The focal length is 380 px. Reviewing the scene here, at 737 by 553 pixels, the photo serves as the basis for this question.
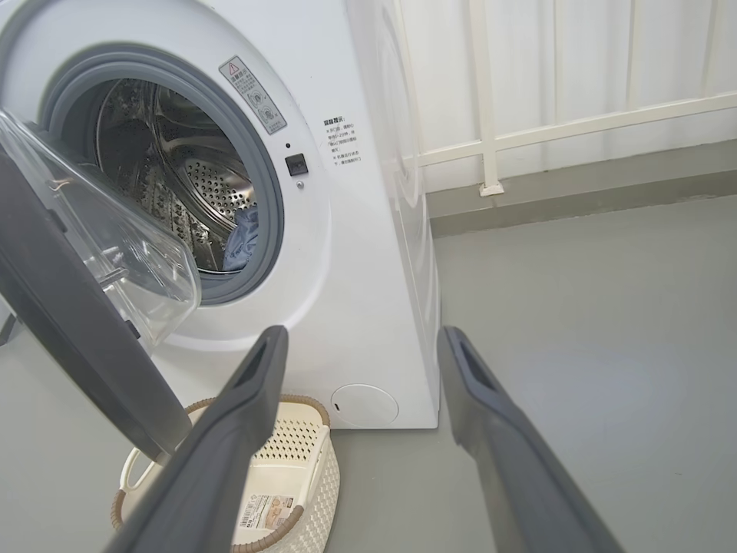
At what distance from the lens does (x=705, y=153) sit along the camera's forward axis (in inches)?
44.21

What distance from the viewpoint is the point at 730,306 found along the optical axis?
69.3cm

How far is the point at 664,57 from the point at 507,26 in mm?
430

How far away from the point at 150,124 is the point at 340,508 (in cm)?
75.4

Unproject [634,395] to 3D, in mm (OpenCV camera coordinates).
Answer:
(407, 182, 586)

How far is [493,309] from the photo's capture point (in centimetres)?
85.9

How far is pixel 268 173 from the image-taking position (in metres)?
0.420

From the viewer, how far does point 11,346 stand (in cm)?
137.4

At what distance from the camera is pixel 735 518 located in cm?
41.5

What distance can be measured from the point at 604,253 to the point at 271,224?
85.8 cm

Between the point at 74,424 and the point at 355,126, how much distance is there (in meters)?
0.969

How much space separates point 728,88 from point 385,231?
123.0cm

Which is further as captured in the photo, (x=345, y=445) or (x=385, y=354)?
(x=345, y=445)

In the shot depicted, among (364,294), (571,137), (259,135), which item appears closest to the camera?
(259,135)

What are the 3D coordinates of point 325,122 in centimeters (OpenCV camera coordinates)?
(-4.3, -15.1, 36.8)

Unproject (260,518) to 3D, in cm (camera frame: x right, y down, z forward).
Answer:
(-15.9, 35.8, 54.3)

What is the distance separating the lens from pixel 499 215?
3.825ft

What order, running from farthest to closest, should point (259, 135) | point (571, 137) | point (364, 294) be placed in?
1. point (571, 137)
2. point (364, 294)
3. point (259, 135)

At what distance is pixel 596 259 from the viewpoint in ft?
3.062

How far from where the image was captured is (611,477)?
19.33 inches

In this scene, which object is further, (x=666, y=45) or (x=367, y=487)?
(x=666, y=45)

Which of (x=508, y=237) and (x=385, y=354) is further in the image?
(x=508, y=237)

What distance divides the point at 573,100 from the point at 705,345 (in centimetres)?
76.7
